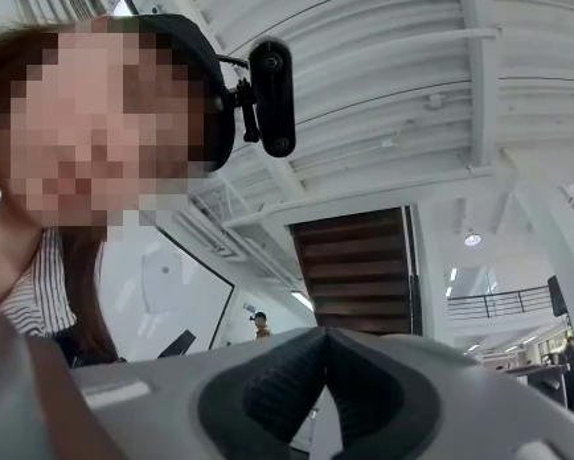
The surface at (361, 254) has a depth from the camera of 2.1m.
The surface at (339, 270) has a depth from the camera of 2.3m.
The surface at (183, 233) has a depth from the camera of 2.8m.
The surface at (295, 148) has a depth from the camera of 1.7m.
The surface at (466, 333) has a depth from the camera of 3.7m.
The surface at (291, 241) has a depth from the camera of 2.4m.
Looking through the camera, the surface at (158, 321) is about 0.9m away.
